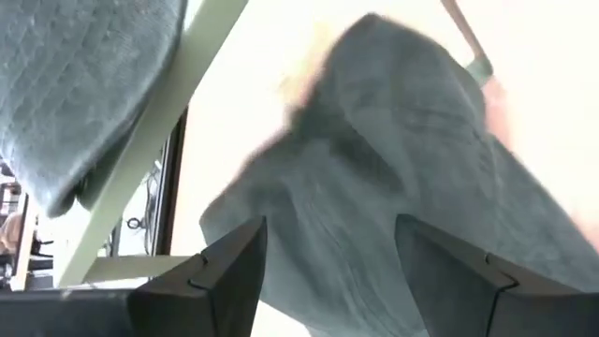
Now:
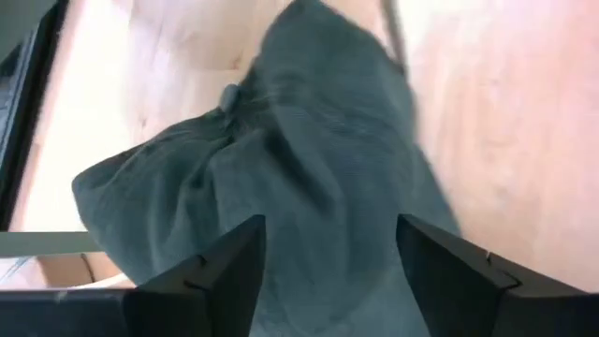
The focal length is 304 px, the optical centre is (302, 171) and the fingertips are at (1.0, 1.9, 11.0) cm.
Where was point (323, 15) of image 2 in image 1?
[390, 29]
